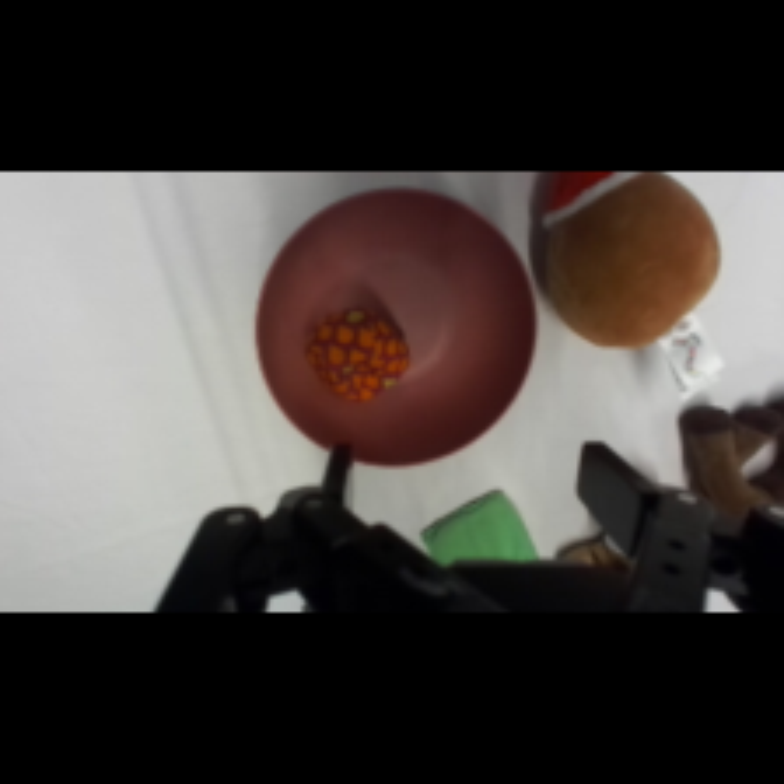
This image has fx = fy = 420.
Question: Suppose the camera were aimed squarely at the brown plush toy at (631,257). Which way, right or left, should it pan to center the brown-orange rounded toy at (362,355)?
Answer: left

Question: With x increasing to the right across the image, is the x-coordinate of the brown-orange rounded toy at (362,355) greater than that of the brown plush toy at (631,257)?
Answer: no

